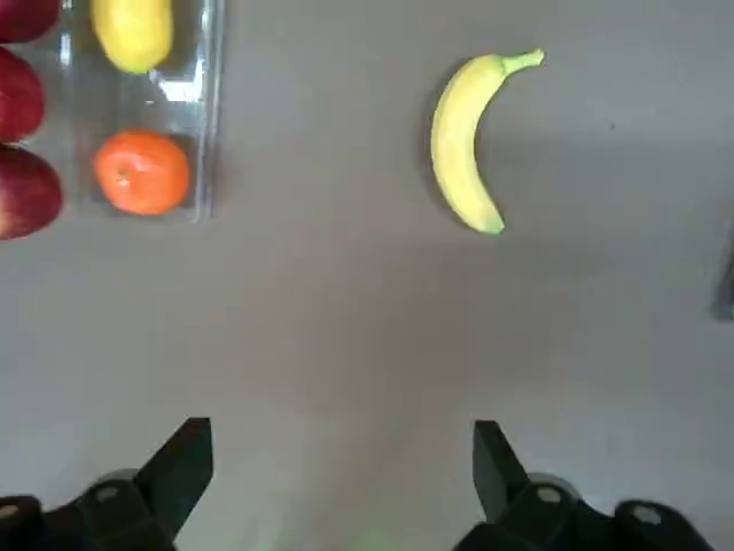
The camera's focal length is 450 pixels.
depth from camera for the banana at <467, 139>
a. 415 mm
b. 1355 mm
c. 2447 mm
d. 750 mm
a. 415 mm
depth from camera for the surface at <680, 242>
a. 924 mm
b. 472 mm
b. 472 mm
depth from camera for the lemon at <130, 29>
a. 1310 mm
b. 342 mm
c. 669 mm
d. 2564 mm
b. 342 mm
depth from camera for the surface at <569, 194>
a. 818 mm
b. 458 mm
b. 458 mm
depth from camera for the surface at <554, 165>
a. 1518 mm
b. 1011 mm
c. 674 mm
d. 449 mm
d. 449 mm
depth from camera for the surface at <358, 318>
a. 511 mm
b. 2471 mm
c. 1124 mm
a. 511 mm
